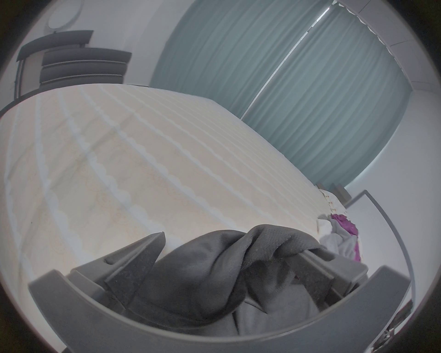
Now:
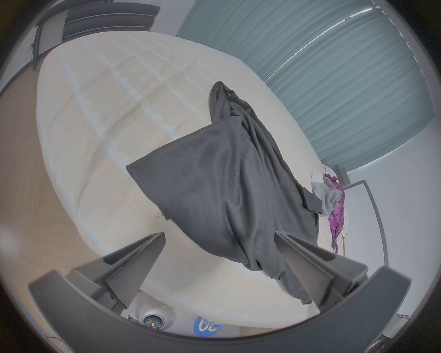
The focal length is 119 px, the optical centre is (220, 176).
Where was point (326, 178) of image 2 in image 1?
[334, 221]
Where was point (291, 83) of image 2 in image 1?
[268, 113]
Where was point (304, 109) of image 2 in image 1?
[287, 137]
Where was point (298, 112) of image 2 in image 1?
[281, 141]
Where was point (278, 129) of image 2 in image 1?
[266, 187]
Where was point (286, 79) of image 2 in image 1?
[263, 109]
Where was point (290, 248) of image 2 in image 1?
on the gripper
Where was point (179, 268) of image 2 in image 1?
out of view
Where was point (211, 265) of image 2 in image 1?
out of view
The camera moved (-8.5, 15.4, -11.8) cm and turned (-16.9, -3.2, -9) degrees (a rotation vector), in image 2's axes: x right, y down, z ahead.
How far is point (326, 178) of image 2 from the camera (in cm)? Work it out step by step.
Same point in image 1: (334, 221)
Lens distortion: too large to triangulate
Depth by eye ≈ 52.5 cm
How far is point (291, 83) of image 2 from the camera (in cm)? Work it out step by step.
Same point in image 1: (268, 113)
Lens distortion: too large to triangulate
Depth by eye ≈ 103.4 cm
